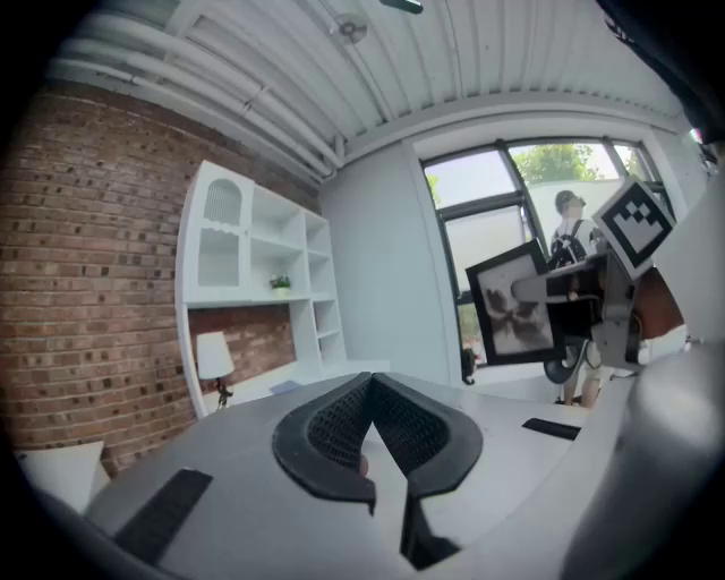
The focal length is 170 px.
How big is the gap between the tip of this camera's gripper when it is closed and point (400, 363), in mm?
1496

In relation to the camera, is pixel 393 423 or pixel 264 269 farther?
pixel 264 269

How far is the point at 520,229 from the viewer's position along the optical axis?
4.409 ft

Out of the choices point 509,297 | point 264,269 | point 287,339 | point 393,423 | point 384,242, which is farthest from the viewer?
point 384,242

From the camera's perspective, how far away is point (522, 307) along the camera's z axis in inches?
7.14

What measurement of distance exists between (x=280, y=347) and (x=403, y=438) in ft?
4.266

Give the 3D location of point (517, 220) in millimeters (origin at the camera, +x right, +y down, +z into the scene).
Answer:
(1546, -698, 1350)

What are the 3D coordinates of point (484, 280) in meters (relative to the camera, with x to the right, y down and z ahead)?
(0.175, -0.012, 0.225)

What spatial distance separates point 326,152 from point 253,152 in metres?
0.646

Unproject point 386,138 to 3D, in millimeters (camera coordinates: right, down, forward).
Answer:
(206, -1513, 1397)

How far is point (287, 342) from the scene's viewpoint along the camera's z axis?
120.1 centimetres

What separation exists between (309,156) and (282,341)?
1601 mm

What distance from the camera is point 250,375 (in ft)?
2.918

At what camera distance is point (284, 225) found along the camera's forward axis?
119.8 centimetres

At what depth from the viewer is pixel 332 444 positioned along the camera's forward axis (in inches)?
2.51

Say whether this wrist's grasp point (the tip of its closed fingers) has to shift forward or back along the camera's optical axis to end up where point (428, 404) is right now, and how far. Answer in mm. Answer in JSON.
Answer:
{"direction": "back", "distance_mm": 44}

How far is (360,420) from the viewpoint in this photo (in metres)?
0.087

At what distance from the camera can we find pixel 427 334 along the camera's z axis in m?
1.355

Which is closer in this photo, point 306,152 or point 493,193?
point 306,152

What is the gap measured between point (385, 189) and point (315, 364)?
1.644 meters

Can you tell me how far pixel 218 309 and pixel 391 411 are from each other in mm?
1122

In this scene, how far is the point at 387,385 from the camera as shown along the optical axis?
0.088m

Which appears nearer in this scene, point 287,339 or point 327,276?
point 287,339

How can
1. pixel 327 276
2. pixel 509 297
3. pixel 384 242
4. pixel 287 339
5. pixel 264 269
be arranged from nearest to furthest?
pixel 509 297, pixel 264 269, pixel 287 339, pixel 327 276, pixel 384 242

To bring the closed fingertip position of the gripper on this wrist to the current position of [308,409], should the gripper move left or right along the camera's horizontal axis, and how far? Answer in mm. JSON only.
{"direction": "left", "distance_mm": 33}

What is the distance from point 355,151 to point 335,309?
1.641m

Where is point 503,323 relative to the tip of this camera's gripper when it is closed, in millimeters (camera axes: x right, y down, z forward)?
(188, -3, 94)
